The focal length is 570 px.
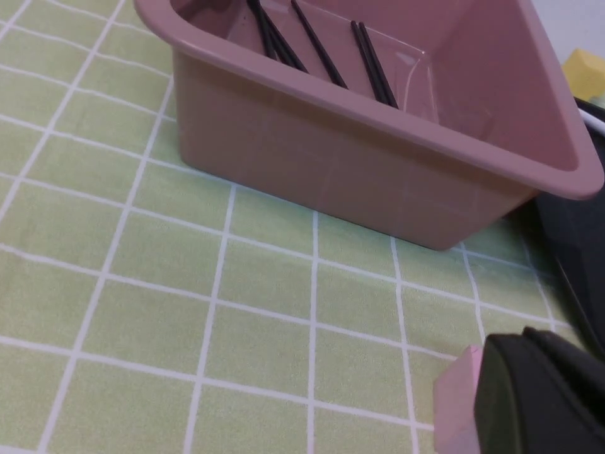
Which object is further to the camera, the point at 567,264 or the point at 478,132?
the point at 478,132

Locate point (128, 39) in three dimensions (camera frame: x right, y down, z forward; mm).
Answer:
(-112, -120, 367)

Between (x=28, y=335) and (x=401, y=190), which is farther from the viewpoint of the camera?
(x=401, y=190)

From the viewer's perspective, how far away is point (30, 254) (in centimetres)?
24.0

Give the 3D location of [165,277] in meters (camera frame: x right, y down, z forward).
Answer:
(-0.062, 0.023, 0.256)

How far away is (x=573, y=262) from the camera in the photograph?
33.9 cm

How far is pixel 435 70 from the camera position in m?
0.487

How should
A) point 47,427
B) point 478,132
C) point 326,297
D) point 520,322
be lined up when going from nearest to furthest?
point 47,427
point 326,297
point 520,322
point 478,132

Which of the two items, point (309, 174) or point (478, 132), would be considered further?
point (478, 132)

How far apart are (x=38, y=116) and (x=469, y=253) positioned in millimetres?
254

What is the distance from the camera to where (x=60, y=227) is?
0.833 ft

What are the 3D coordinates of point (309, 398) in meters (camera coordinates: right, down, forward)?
(0.003, 0.073, 0.242)

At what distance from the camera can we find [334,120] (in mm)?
255

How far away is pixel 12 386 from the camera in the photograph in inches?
7.98

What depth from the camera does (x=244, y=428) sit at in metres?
0.223

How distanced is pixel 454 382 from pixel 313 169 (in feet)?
0.400

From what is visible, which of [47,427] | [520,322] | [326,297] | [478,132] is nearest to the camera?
[47,427]

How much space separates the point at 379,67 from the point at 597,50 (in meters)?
0.303

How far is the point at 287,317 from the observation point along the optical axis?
26.6 cm

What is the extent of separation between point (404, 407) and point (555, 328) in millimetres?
126

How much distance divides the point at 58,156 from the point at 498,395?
245 millimetres

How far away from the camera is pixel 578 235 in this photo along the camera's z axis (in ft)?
1.292

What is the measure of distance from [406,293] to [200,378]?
0.411 feet
